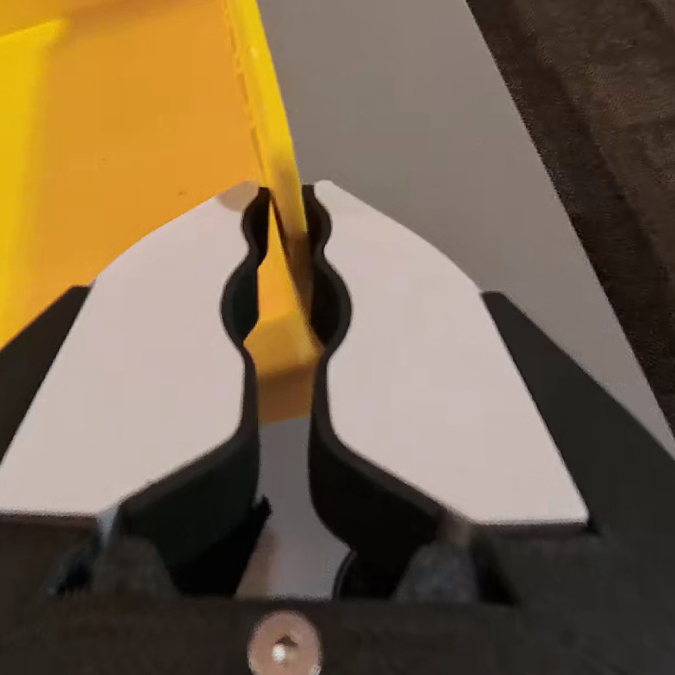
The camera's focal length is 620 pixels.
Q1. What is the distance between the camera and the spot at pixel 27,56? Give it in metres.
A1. ~0.297 metres.

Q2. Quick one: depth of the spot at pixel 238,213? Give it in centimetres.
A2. ~11.1 centimetres.

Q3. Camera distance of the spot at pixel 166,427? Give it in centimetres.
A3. ~7.6 centimetres.

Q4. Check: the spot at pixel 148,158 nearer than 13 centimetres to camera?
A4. No.

